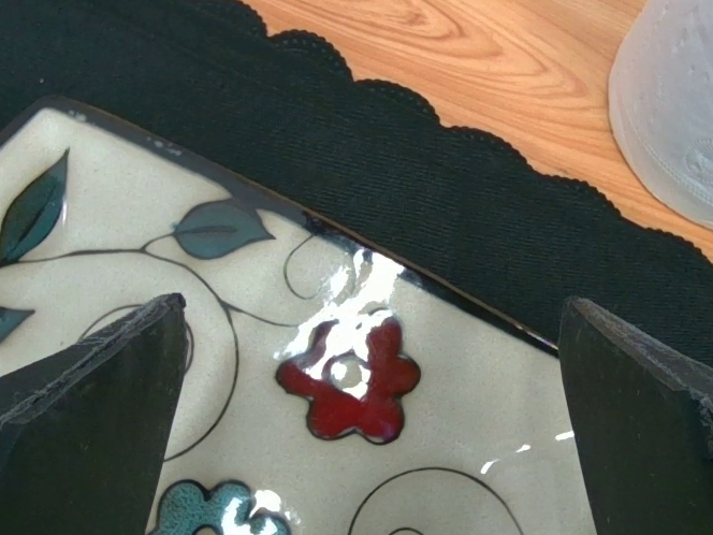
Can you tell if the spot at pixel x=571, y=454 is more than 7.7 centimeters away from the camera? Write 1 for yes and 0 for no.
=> 1
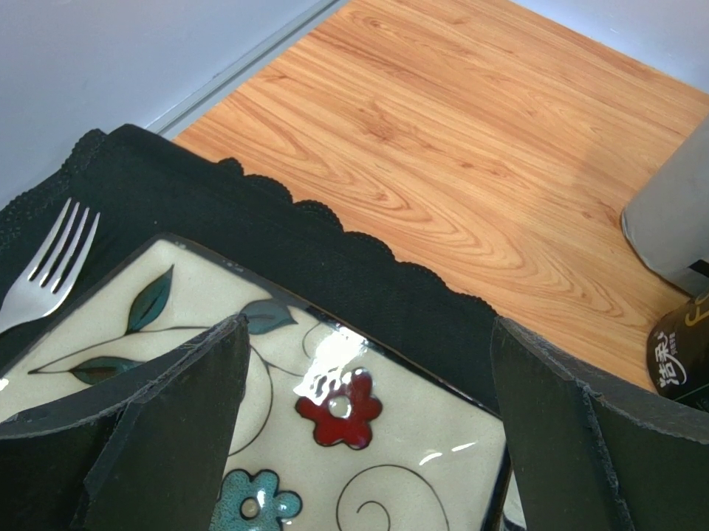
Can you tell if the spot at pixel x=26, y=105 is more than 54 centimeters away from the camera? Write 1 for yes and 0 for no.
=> 0
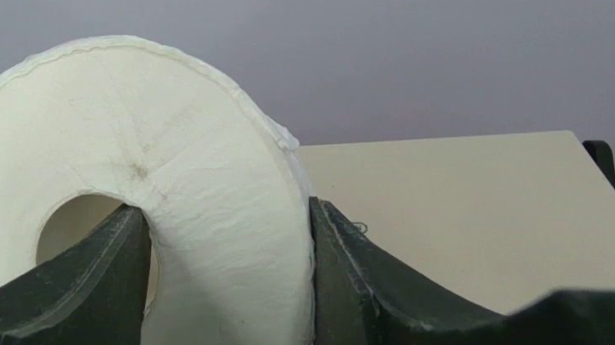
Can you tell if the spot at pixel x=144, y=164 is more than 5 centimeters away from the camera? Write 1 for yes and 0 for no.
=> 1
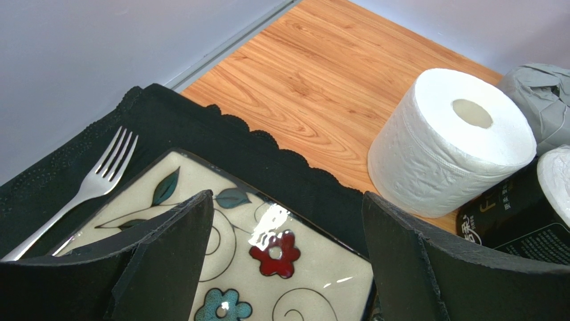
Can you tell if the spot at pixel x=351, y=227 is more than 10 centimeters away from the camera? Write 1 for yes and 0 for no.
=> 1
